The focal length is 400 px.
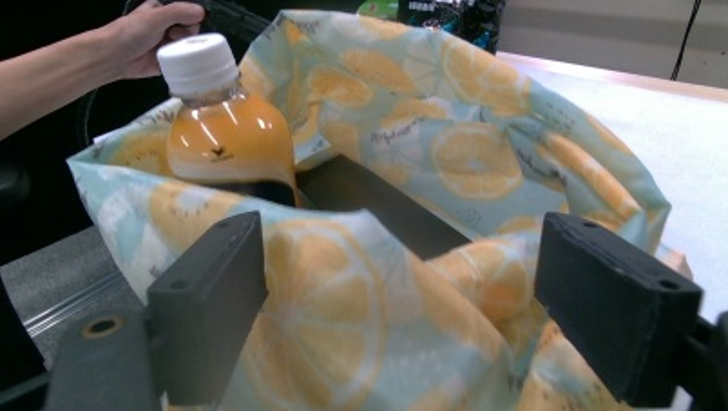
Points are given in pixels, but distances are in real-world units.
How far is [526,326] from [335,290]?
70mm

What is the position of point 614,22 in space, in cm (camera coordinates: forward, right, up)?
(135.3, 86.6, 63.2)

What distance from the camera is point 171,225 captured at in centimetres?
14.1

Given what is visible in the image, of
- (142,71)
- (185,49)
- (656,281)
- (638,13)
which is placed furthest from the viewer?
(638,13)

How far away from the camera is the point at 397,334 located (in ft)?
0.350

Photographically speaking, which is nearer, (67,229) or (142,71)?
(142,71)

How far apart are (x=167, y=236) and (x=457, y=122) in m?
0.146

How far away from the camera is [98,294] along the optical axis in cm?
135.1

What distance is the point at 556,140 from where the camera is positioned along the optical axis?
6.18 inches

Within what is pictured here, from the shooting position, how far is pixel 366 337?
106 millimetres

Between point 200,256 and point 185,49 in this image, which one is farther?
point 185,49

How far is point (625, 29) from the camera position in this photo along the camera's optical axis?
133.8 centimetres

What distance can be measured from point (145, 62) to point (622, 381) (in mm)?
523

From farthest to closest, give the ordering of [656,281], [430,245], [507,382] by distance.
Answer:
[430,245] → [507,382] → [656,281]

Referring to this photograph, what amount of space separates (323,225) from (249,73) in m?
0.145

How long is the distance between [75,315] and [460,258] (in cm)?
156.6

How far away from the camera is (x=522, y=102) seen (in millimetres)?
167

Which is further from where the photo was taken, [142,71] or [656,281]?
[142,71]

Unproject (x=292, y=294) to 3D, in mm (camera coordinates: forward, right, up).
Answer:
(99, -18, -22)

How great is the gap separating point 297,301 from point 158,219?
0.075m

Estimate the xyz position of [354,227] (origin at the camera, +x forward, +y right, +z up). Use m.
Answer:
(0.109, -0.003, -0.006)

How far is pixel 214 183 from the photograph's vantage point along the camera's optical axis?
0.177 m

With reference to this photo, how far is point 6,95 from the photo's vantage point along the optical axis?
38.8 cm
